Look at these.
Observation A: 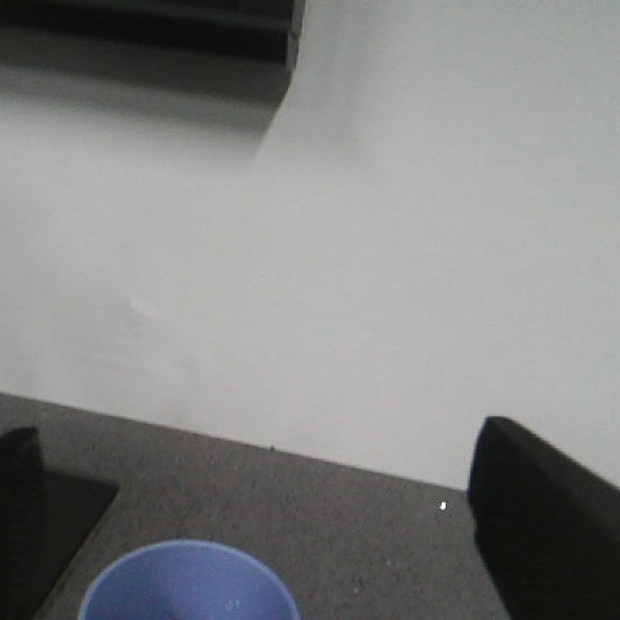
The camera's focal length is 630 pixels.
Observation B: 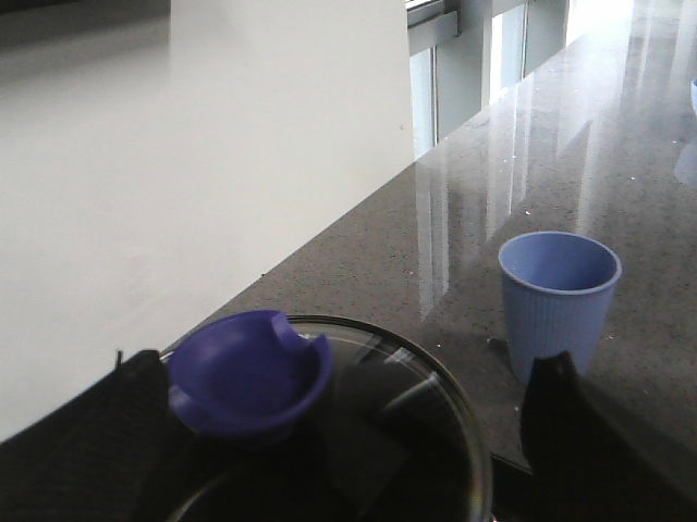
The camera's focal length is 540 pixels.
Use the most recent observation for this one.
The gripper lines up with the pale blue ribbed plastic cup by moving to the right.
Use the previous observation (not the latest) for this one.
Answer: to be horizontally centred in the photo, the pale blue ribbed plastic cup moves right.
